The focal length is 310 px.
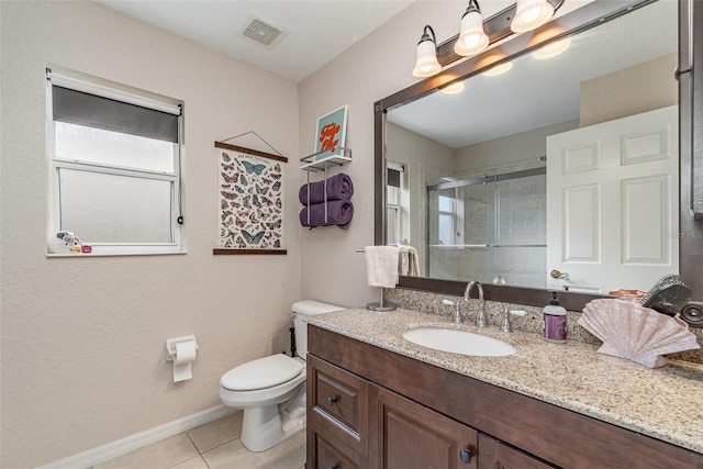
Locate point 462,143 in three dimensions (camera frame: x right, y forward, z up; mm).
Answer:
(547, 1515, 447)

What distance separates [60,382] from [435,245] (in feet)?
6.76

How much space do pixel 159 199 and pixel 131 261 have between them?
435 millimetres

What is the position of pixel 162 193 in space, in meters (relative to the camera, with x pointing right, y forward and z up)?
(-1.23, 2.00, 0.26)

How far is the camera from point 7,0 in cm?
147

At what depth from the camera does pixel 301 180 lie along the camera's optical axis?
249 cm

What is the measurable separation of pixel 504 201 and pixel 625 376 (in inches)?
29.6

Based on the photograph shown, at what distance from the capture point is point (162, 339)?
1891mm

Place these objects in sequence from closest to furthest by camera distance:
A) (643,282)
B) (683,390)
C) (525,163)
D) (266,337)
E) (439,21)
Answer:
(683,390)
(643,282)
(525,163)
(439,21)
(266,337)

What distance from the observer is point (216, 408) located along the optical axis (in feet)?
6.88

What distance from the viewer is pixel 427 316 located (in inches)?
59.9

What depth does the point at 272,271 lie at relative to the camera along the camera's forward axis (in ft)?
7.78

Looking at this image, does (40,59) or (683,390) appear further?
(40,59)

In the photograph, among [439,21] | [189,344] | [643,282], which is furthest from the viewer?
[189,344]

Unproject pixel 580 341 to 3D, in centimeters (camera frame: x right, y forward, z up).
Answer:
(80, 108, -37)

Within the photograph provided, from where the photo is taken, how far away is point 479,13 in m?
1.27

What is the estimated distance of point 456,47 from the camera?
1.34m

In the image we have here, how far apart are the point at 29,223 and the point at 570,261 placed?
8.01 feet

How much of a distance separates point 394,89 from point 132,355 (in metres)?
2.16

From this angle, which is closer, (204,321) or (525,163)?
(525,163)

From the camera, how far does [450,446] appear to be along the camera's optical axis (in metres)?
0.91

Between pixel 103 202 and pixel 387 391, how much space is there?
1878 mm

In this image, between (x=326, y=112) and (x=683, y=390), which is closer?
(x=683, y=390)
